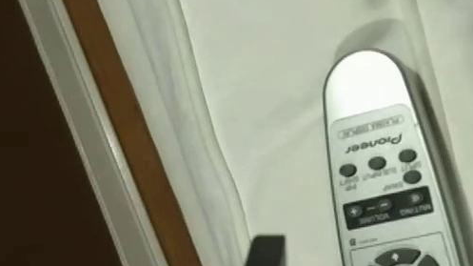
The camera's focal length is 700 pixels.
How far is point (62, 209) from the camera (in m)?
1.619
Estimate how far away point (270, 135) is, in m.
0.313
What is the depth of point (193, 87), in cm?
32.0
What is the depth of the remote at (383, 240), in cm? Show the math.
Actual size ≈ 4.6 cm
Endpoints: (341, 249), (457, 225)
Size in pixels = √((457 - 341)² + (249 - 225)²) = 118 px
Depth = focal length · actual size / size in pixels = 700 · 4.6 / 118 = 27.3 cm
